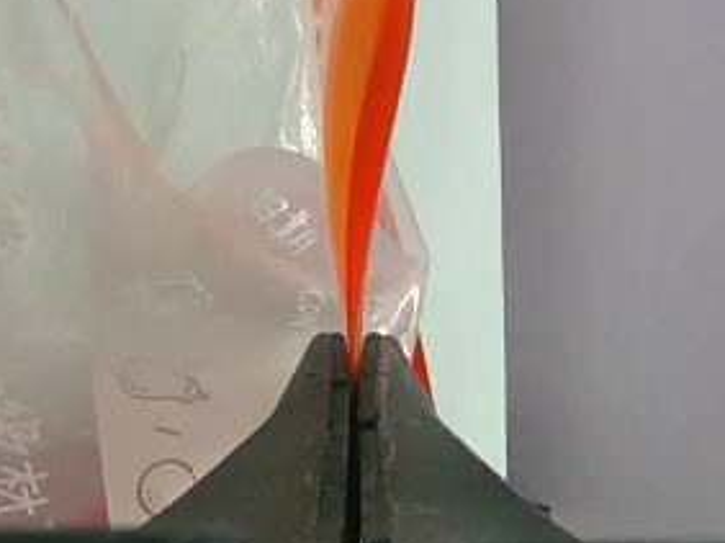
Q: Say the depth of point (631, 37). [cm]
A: 69.0 cm
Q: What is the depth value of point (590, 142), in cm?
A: 73.0 cm
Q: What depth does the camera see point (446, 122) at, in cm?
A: 61.4 cm
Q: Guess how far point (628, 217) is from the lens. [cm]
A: 73.8 cm
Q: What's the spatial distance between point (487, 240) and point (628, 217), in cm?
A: 12.4 cm
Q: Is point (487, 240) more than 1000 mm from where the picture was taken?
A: No
